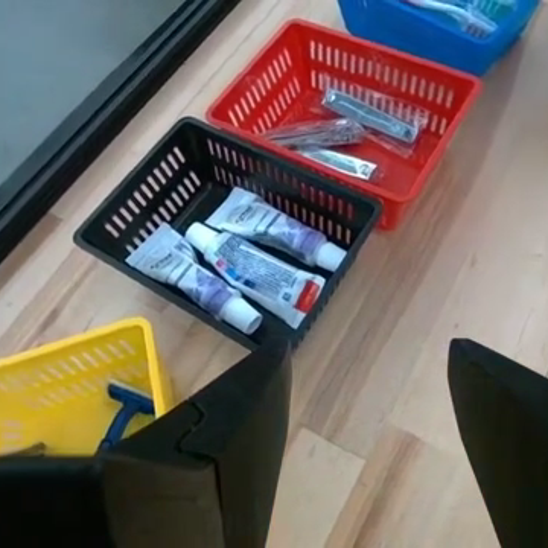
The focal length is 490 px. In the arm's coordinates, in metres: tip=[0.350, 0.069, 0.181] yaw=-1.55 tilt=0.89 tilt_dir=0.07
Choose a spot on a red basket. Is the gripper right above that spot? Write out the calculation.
Red basket: pixel (312, 60)
Where the gripper would land: (368, 489)
Offset right in the picture: about -0.030 m
Offset up in the picture: about 0.298 m
Picture right, in the arm's axes = (cos(yaw), sin(yaw)) = (cos(-1.55), sin(-1.55)) = (0.021, -1.000)
Picture up, in the arm's axes = (-sin(yaw), cos(yaw)) = (1.000, 0.021)
Move = offset right * picture right + offset up * picture up = -0.030 * (0.021, -1.000) + 0.298 * (1.000, 0.021) = (0.297, 0.036) m
Goal = tip + move = (0.350, 0.069) + (0.297, 0.036) = (0.647, 0.105) m
Length of the move = sqrt(0.297^2 + 0.036^2) = 0.299 m
Lined up (within 0.02 m)? 0.299 >= 0.02, so no
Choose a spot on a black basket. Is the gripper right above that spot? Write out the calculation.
Black basket: pixel (200, 162)
Where the gripper would land: (368, 489)
Offset right in the picture: about -0.111 m
Offset up in the picture: about 0.211 m
Picture right, in the arm's axes = (cos(yaw), sin(yaw)) = (cos(-1.55), sin(-1.55)) = (0.021, -1.000)
Picture up, in the arm's axes = (-sin(yaw), cos(yaw)) = (1.000, 0.021)
Move = offset right * picture right + offset up * picture up = -0.111 * (0.021, -1.000) + 0.211 * (1.000, 0.021) = (0.209, 0.115) m
Goal = tip + move = (0.350, 0.069) + (0.209, 0.115) = (0.559, 0.184) m
Length of the move = sqrt(0.209^2 + 0.115^2) = 0.239 m
Lined up (within 0.02 m)? 0.239 >= 0.02, so no
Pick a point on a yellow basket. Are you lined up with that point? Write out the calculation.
Yellow basket: pixel (25, 401)
Where the gripper would land: (368, 489)
Offset right in the picture: about -0.193 m
Offset up in the picture: about 0.044 m
Picture right, in the arm's axes = (cos(yaw), sin(yaw)) = (cos(-1.55), sin(-1.55)) = (0.021, -1.000)
Picture up, in the arm's axes = (-sin(yaw), cos(yaw)) = (1.000, 0.021)
Move = offset right * picture right + offset up * picture up = -0.193 * (0.021, -1.000) + 0.044 * (1.000, 0.021) = (0.040, 0.194) m
Goal = tip + move = (0.350, 0.069) + (0.040, 0.194) = (0.390, 0.263) m
Length of the move = sqrt(0.040^2 + 0.194^2) = 0.198 m
Lined up (within 0.02 m)? 0.198 >= 0.02, so no
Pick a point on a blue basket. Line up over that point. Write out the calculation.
Blue basket: pixel (393, 23)
Where the gripper would land: (368, 489)
Offset right in the picture: about 0.033 m
Offset up in the picture: about 0.325 m
Picture right, in the arm's axes = (cos(yaw), sin(yaw)) = (cos(-1.55), sin(-1.55)) = (0.021, -1.000)
Picture up, in the arm's axes = (-sin(yaw), cos(yaw)) = (1.000, 0.021)
Move = offset right * picture right + offset up * picture up = 0.033 * (0.021, -1.000) + 0.325 * (1.000, 0.021) = (0.326, -0.026) m
Goal = tip + move = (0.350, 0.069) + (0.326, -0.026) = (0.676, 0.043) m
Length of the move = sqrt(0.326^2 + (-0.026)^2) = 0.327 m
Lined up before moving (within 0.02 m)? 0.327 >= 0.02, so no
